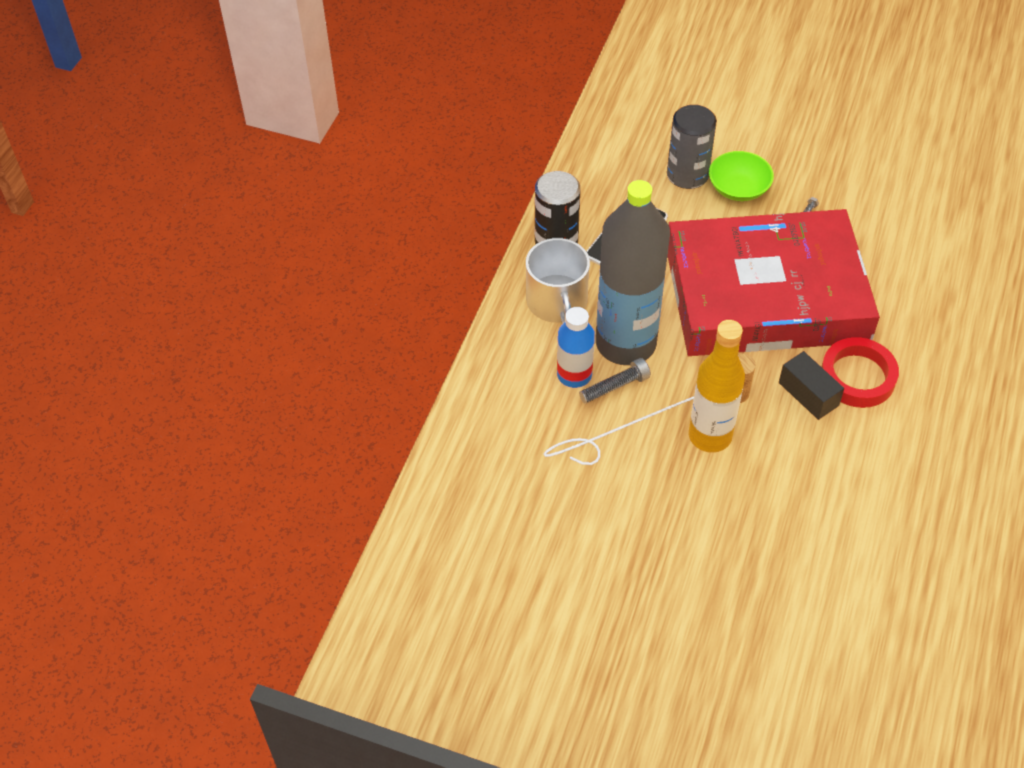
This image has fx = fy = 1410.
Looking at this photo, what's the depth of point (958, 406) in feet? 6.4 feet
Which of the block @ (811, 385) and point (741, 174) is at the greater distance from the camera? point (741, 174)
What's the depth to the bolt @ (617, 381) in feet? 6.4 feet
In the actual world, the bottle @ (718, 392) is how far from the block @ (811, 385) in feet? 0.6 feet
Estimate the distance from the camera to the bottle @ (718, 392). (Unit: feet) 5.9 feet
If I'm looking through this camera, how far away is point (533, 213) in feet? 7.1 feet
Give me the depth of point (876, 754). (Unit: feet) 5.4 feet
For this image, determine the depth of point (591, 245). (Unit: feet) 6.9 feet
